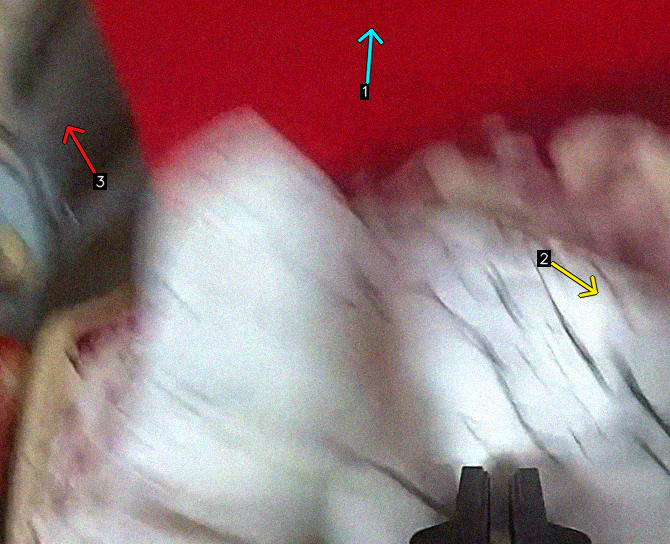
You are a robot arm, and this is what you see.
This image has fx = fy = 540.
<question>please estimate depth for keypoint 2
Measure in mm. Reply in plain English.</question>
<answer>The distance from the camera to keypoint 2 is 175 mm.</answer>
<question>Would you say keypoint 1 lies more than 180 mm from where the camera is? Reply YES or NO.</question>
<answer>YES</answer>
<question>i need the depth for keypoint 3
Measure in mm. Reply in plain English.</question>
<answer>The distance between the lens and keypoint 3 is 859 mm.</answer>
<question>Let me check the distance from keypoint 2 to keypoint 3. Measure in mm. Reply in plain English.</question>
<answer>The direct distance between keypoint 2 and keypoint 3 works out to 936 mm.</answer>
